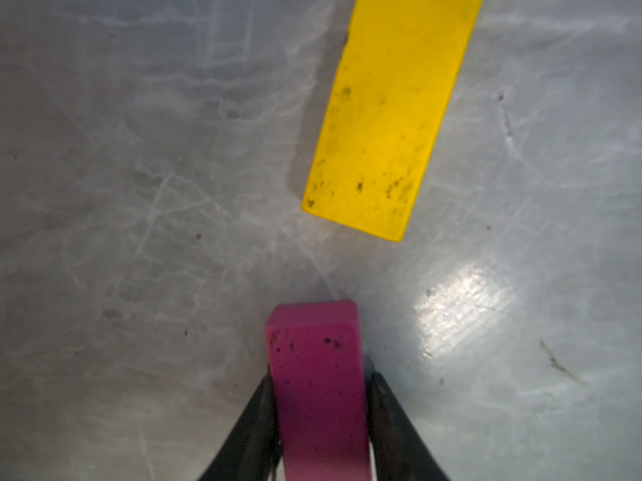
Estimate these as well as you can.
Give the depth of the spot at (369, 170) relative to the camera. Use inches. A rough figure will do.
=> around 3in
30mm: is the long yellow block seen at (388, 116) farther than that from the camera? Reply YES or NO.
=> YES
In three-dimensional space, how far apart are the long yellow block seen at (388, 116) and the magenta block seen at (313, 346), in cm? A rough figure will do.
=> around 6cm
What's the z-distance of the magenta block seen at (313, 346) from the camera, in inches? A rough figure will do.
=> around 3in
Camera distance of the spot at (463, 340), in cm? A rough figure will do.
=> around 9cm
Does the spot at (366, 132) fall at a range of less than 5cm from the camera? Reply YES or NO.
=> NO
